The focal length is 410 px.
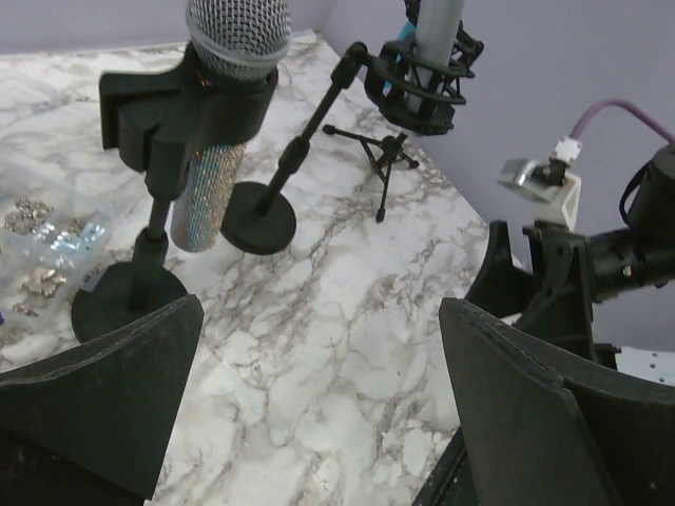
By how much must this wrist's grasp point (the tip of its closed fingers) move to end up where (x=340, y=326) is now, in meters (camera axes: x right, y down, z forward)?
(0.006, 0.069, 0.384)

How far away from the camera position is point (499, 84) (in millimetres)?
731

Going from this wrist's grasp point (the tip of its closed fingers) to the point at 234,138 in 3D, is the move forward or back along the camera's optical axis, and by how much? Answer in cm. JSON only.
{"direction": "forward", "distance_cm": 9.0}

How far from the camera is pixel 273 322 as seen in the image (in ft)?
1.607

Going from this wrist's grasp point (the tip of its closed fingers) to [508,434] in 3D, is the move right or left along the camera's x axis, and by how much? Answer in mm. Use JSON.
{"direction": "right", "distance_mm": 44}

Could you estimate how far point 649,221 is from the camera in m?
0.330

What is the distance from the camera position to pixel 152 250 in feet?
1.023

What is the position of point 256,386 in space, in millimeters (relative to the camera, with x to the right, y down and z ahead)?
(-90, 138, 443)

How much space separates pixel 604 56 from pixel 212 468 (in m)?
0.764

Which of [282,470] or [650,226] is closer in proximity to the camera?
[650,226]

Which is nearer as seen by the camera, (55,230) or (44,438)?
(44,438)

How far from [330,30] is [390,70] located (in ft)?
2.209

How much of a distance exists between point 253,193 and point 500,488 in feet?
1.636

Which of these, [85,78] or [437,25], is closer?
[437,25]

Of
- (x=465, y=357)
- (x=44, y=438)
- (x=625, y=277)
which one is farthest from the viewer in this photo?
(x=625, y=277)

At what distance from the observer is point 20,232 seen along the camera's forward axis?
400 mm

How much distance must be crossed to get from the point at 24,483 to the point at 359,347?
1.566 ft

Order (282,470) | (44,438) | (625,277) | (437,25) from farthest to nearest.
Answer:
(282,470)
(625,277)
(437,25)
(44,438)

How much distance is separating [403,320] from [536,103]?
0.450 metres

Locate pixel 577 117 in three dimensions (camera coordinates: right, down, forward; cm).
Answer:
(39.2, -23.3, 67.7)

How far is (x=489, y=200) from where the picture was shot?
828 millimetres

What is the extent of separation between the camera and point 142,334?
10.6 centimetres

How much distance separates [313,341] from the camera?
0.504 metres

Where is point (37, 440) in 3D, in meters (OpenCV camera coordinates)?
(-0.050, 0.030, 0.068)

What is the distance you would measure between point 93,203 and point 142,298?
14.6 cm

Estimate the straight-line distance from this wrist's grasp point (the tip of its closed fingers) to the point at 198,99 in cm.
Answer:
12.9

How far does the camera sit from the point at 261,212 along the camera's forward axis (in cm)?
53.1
